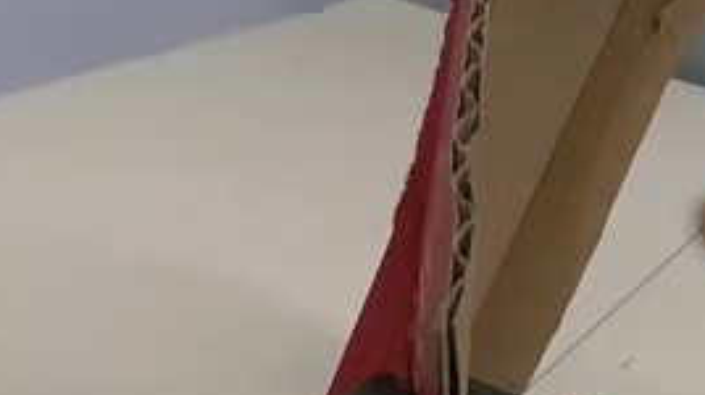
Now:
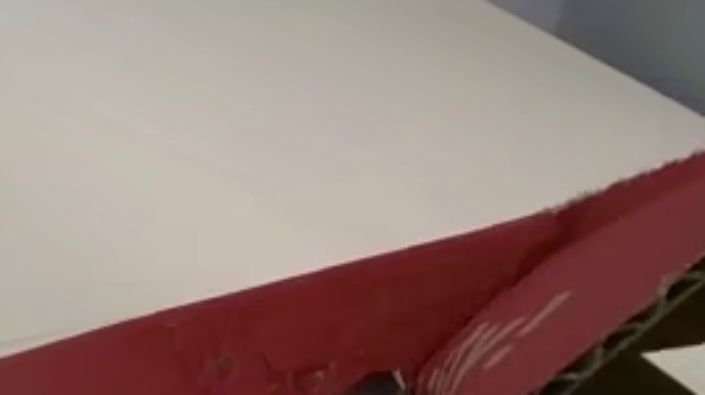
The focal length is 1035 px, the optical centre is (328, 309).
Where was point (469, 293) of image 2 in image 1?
on the gripper
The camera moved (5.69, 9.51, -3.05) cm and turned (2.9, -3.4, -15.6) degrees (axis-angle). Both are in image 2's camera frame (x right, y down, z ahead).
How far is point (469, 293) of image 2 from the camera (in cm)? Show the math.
In image 1: it moves with the camera, so can't triangulate
Depth by eye ≈ 9.7 cm
